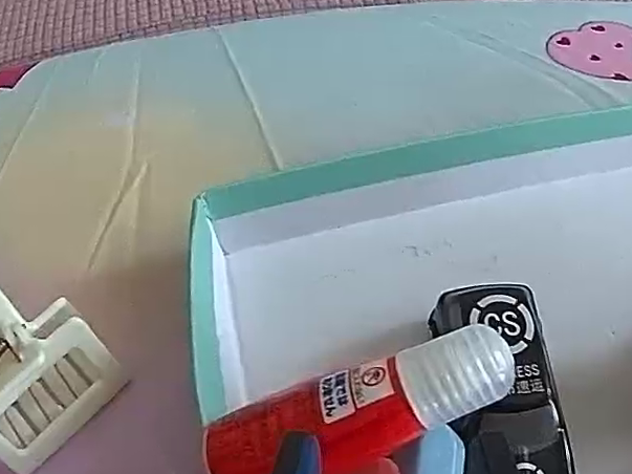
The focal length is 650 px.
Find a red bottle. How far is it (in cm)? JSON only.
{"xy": [370, 409], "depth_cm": 14.1}
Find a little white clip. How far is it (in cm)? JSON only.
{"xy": [44, 376], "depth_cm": 17.1}
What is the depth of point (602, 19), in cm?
31.9
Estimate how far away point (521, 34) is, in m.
0.308
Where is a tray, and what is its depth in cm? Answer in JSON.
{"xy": [620, 215], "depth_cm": 22.9}
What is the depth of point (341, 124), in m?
0.262
